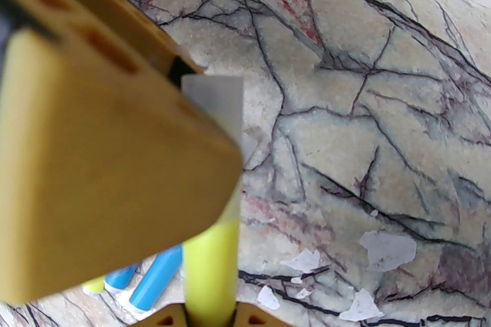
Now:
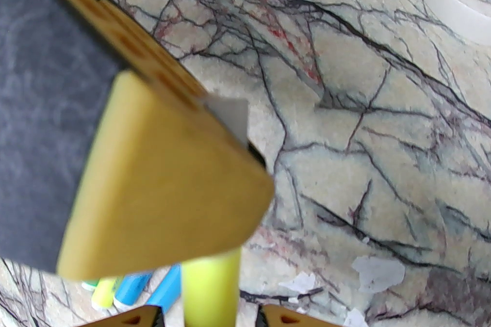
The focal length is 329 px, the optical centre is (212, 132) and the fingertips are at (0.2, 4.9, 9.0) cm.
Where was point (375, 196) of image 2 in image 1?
[383, 165]
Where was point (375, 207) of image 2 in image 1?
[383, 177]
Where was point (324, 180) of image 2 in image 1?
[327, 147]
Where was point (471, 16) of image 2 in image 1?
out of view
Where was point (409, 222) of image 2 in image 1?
[420, 194]
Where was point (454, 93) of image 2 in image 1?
[463, 55]
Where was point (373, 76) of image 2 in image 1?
[377, 36]
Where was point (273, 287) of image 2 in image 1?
[274, 267]
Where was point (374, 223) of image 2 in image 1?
[382, 195]
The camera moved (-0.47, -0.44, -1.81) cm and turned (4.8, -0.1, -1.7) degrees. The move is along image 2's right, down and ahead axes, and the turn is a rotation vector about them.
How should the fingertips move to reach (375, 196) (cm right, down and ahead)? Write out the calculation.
Same point in image 1: (383, 165)
Lens distortion: small
With the camera's turn undone = (383, 165) rotated by (-4.8, 0.1, 1.7) degrees = (384, 198)
Parallax in x = 384 - 375 = 9 px, too small to triangulate
Depth ~ 18.6 cm
Right of the camera ~ 10.4 cm
Down from the camera ~ 4.0 cm
Offset = (right, down, depth) - fingertips = (10.4, 4.0, 18.6) - (0.2, 4.9, 9.0) = (10.2, -0.9, 9.6) cm
Between the fingers? no
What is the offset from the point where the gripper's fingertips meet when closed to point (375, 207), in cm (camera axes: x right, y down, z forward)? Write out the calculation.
Same point in image 1: (383, 177)
Lens distortion: too large to triangulate
Depth ~ 18.3 cm
Right of the camera ~ 10.3 cm
Down from the camera ~ 4.7 cm
Offset = (right, down, depth) - fingertips = (10.3, 4.7, 18.3) - (0.2, 4.9, 9.0) = (10.1, -0.2, 9.3) cm
Between the fingers? no
